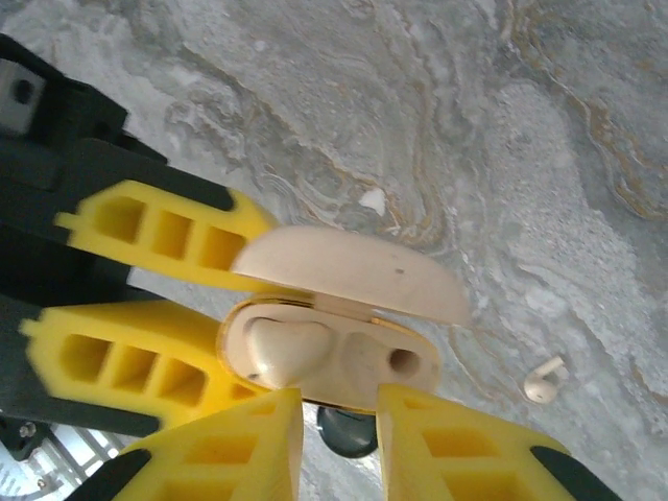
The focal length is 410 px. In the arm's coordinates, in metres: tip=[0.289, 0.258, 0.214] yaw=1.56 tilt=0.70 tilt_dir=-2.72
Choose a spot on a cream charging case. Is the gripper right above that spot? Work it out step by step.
Cream charging case: at (318, 341)
Going straight down, the gripper lands at: (342, 403)
Error right in the picture ≈ -0.003 m
Error up in the picture ≈ 0.015 m
Picture right, in the arm's axes = (cos(yaw), sin(yaw)) = (cos(1.56), sin(1.56)) = (0.011, 1.000)
Picture up, in the arm's axes = (-sin(yaw), cos(yaw)) = (-1.000, 0.011)
Move = error right × picture right + error up × picture up = -0.003 × (0.011, 1.000) + 0.015 × (-1.000, 0.011) = (-0.015, -0.003) m
Goal = tip + move = (0.289, 0.258) + (-0.015, -0.003) = (0.274, 0.255) m
Distance to move = √((-0.015)² + (-0.003)²) = 0.015 m
Lined up (within 0.02 m)? 0.015 < 0.02, so yes
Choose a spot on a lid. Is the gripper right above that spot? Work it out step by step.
Lid: at (365, 271)
Going straight down, the gripper lands at: (342, 403)
Error right in the picture ≈ 0.011 m
Error up in the picture ≈ 0.029 m
Picture right, in the arm's axes = (cos(yaw), sin(yaw)) = (cos(1.56), sin(1.56)) = (0.011, 1.000)
Picture up, in the arm's axes = (-sin(yaw), cos(yaw)) = (-1.000, 0.011)
Move = error right × picture right + error up × picture up = 0.011 × (0.011, 1.000) + 0.029 × (-1.000, 0.011) = (-0.029, 0.011) m
Goal = tip + move = (0.289, 0.258) + (-0.029, 0.011) = (0.260, 0.269) m
Distance to move = √((-0.029)² + 0.011²) = 0.031 m
Lined up (within 0.02 m)? 0.031 ≥ 0.02, so no
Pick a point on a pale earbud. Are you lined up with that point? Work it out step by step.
Pale earbud: at (539, 390)
Going straight down, the gripper lands at: (342, 403)
Error right in the picture ≈ 0.060 m
Error up in the picture ≈ -0.022 m (measured parallel to the ground, though from here the point appears above the landing spot)
Picture right, in the arm's axes = (cos(yaw), sin(yaw)) = (cos(1.56), sin(1.56)) = (0.011, 1.000)
Picture up, in the arm's axes = (-sin(yaw), cos(yaw)) = (-1.000, 0.011)
Move = error right × picture right + error up × picture up = 0.060 × (0.011, 1.000) + (-0.022) × (-1.000, 0.011) = (0.023, 0.060) m
Goal = tip + move = (0.289, 0.258) + (0.023, 0.060) = (0.312, 0.318) m
Distance to move = √(0.023² + 0.060²) = 0.064 m
Lined up (within 0.02 m)? 0.064 ≥ 0.02, so no
